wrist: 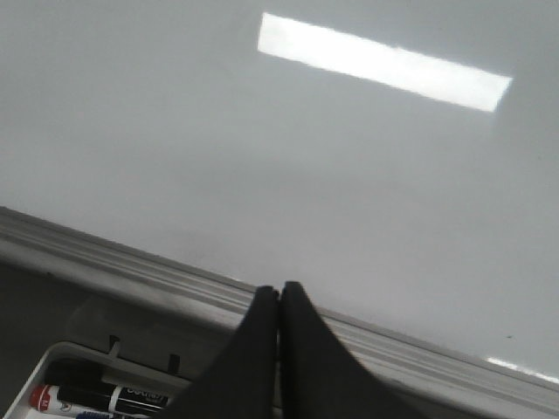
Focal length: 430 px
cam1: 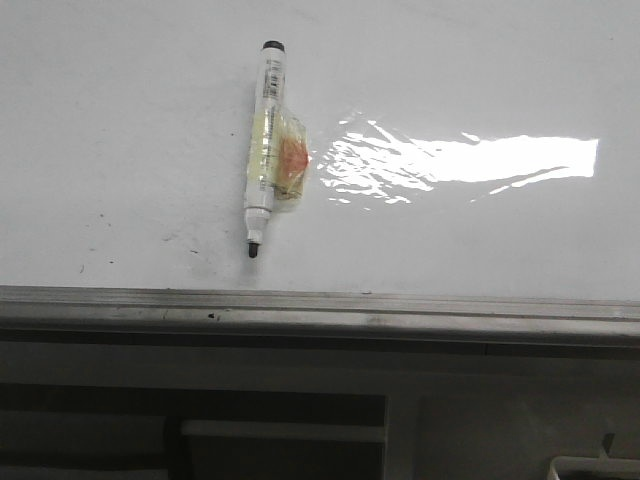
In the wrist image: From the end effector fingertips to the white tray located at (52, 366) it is 22.9 cm.
